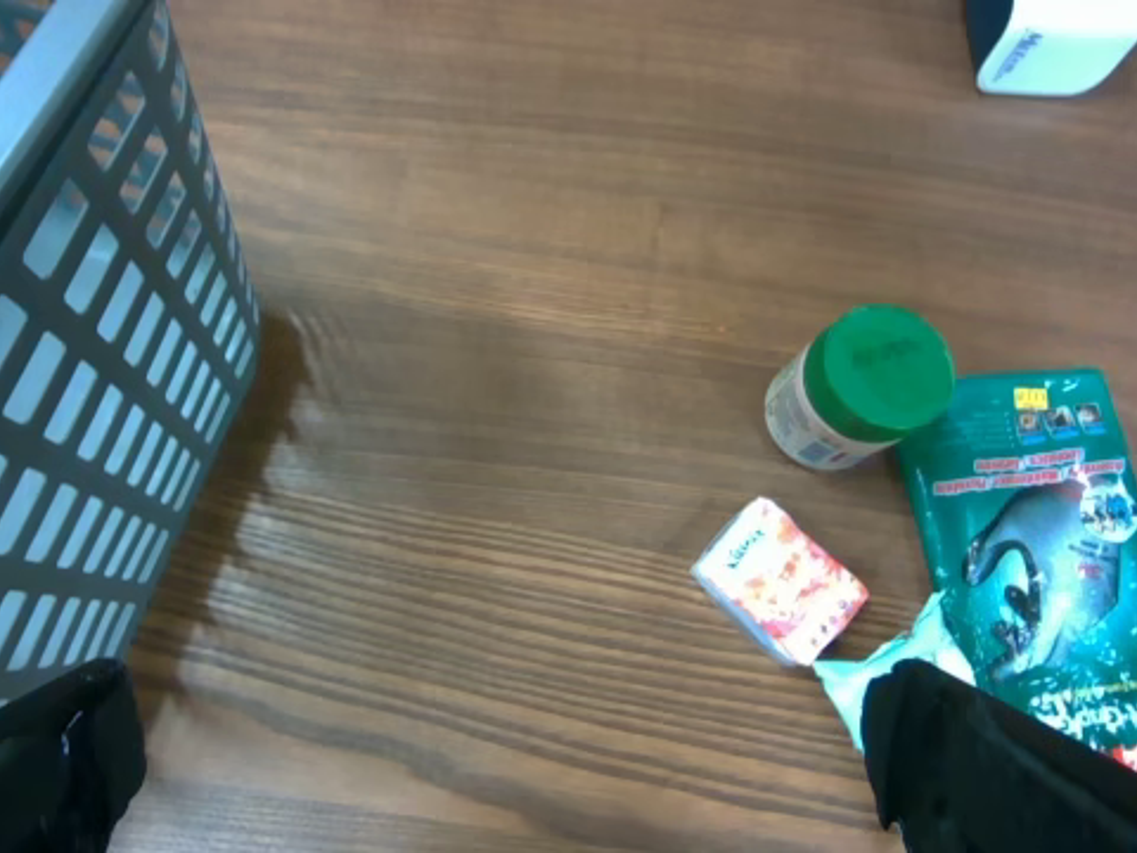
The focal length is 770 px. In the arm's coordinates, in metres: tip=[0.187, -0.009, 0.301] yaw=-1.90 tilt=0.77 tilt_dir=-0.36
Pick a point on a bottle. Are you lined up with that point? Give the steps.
Bottle: pixel (861, 389)
Spot straight below the gripper: (485, 683)
Gap right in the picture ≈ 0.176 m
Gap up in the picture ≈ 0.135 m
Picture right, in the arm's axes = (cos(yaw), sin(yaw)) = (cos(-1.90), sin(-1.90)) = (-0.323, -0.946)
Picture up, in the arm's axes = (-sin(yaw), cos(yaw)) = (0.946, -0.323)
Move = gap right · picture right + gap up · picture up = 0.176 · (-0.323, -0.946) + 0.135 · (0.946, -0.323) = (0.071, -0.210) m
New position = tip + move = (0.187, -0.009) + (0.071, -0.210) = (0.258, -0.219) m
Distance to move = √(0.071² + (-0.210)²) = 0.222 m
Lined up (within 0.02 m)? 0.222 ≥ 0.02, so no
